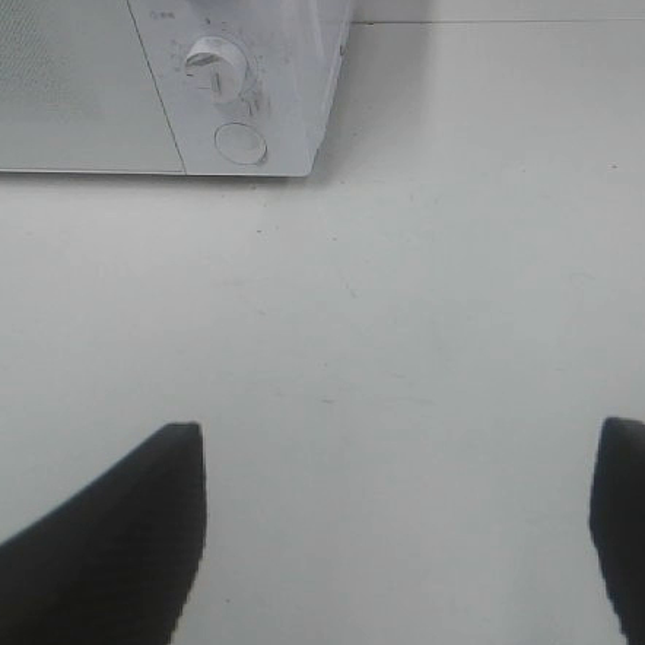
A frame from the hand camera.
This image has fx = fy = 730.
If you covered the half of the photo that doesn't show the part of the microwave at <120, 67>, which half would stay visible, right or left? left
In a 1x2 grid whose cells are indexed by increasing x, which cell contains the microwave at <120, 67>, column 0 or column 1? column 0
